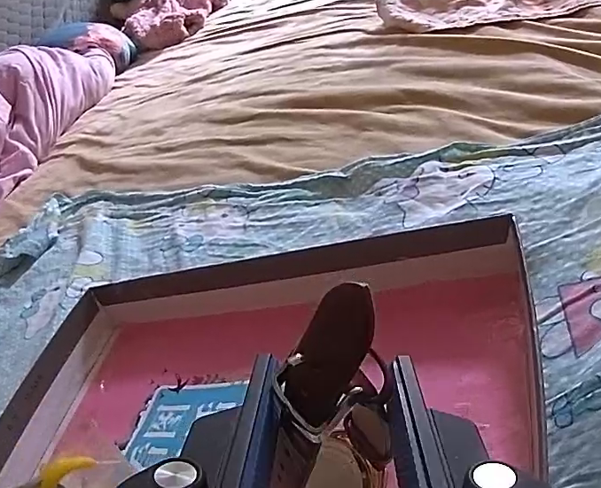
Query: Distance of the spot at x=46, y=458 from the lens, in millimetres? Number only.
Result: 305
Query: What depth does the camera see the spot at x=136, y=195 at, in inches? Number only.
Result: 23.7
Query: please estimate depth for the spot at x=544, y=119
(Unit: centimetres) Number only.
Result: 39.4
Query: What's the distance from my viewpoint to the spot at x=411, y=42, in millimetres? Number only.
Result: 651
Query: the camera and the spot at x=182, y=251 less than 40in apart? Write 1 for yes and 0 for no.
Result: 1
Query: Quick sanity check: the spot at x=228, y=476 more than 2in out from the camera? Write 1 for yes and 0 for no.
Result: 1
